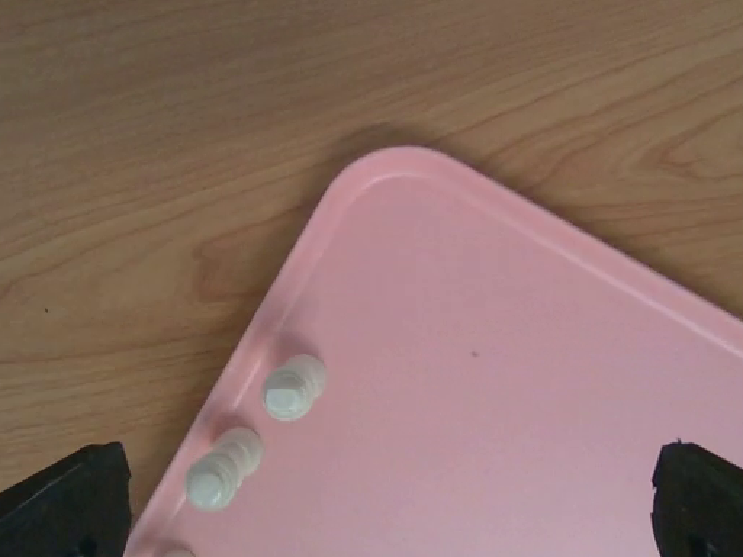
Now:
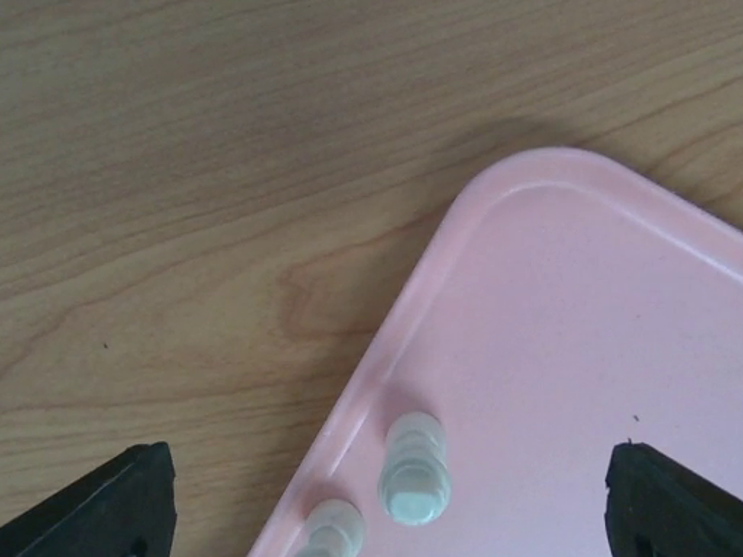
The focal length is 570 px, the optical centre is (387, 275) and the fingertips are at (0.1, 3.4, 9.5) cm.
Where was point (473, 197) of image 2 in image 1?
[344, 185]
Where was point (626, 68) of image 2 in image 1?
[463, 87]
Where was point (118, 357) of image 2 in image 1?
[57, 319]
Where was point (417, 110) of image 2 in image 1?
[303, 118]
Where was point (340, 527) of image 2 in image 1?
[240, 443]
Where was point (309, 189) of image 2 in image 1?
[217, 180]
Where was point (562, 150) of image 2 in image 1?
[414, 148]
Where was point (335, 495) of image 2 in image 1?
[239, 424]
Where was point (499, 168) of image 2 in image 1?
[364, 162]
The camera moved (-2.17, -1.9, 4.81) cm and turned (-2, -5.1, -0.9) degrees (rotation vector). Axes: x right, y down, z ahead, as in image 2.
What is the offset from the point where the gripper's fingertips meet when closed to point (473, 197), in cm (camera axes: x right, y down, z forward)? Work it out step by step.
Same point in image 1: (344, 185)
Lens distortion: small
With the camera's turn undone = (344, 185) rotated by (2, 5.1, 0.9) degrees = (396, 164)
Shift in x = 396 - 473 = -77 px
Pixels from centre = 396 - 387 = 9 px
Depth = (focal length · move right - pixels from centre · move ahead) / shift = (570 · (-2.17) - 9 · 4.81) / (-77) = (-1236.9 - 43.29) / (-77) = -1280.19 / (-77) = 16.6 cm
Right of the camera = (x - centre x) · depth / focal length = (473 - 387) · 16.6 / 570 = 2.5 cm
Down from the camera = (y - centre y) · depth / focal length = (197 - 275) · 16.6 / 570 = -2.3 cm
Offset = (right, down, depth) - fingertips = (2.5, -2.3, 16.6) - (0.1, 3.4, 9.5) = (2.4, -5.7, 7.1) cm
Would closing now pinch that exact spot? no
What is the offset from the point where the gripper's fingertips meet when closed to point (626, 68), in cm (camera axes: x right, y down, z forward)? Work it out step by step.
Same point in image 1: (463, 87)
Lens distortion: small
With the camera's turn undone = (463, 87) rotated by (2, 5.1, 0.9) degrees = (520, 63)
Shift in x = 520 - 626 = -106 px
Pixels from centre = 520 - 387 = 133 px
Depth = (focal length · move right - pixels from centre · move ahead) / shift = (570 · (-2.17) - 133 · 4.81) / (-106) = (-1236.9 - 639.73) / (-106) = -1876.63 / (-106) = 17.7 cm
Right of the camera = (x - centre x) · depth / focal length = (626 - 387) · 17.7 / 570 = 7.4 cm
Down from the camera = (y - centre y) · depth / focal length = (68 - 275) · 17.7 / 570 = -6.4 cm
Offset = (right, down, depth) - fingertips = (7.4, -6.4, 17.7) - (0.1, 3.4, 9.5) = (7.3, -9.8, 8.2) cm
Would closing now pinch that exact spot? no
